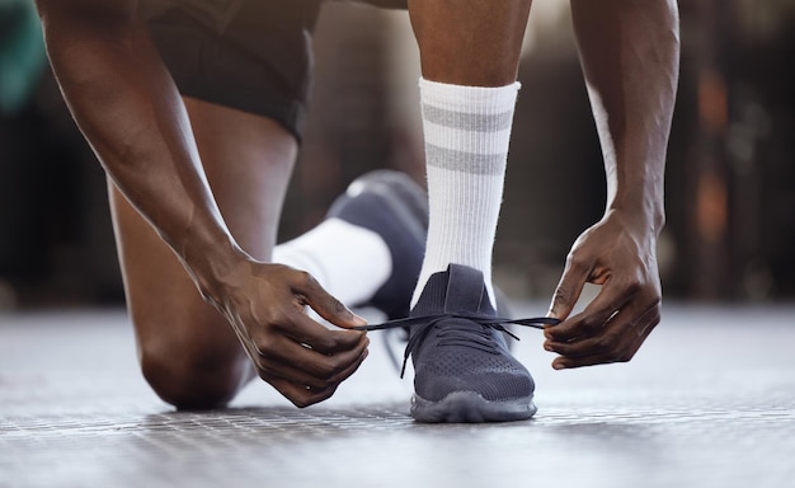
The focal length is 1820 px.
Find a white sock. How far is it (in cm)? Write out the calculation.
Position in the image: (465, 173)
Endpoints: (412, 305), (470, 87)
Size in the image = sqrt((470 - 412)^2 + (305 - 87)^2) = 226 px
Real size: about 20.6 cm
Depth = focal length * real size / size in the image = 1820 * 20.6 / 226 = 165.9 cm
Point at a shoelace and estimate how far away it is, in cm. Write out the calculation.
Position in the image: (456, 334)
Endpoints: (357, 329), (558, 322)
Size in the image = sqrt((558 - 357)^2 + (329 - 322)^2) = 201 px
Real size: about 17.7 cm
Depth = focal length * real size / size in the image = 1820 * 17.7 / 201 = 160.3 cm
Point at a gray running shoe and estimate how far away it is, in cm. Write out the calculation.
Position in the image: (464, 353)
Endpoints: (433, 275), (492, 420)
Size in the image = sqrt((492 - 433)^2 + (420 - 275)^2) = 157 px
Real size: about 13.7 cm
Depth = focal length * real size / size in the image = 1820 * 13.7 / 157 = 158.8 cm
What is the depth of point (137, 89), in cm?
172.2
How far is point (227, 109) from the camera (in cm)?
210.8
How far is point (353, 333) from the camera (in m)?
1.531
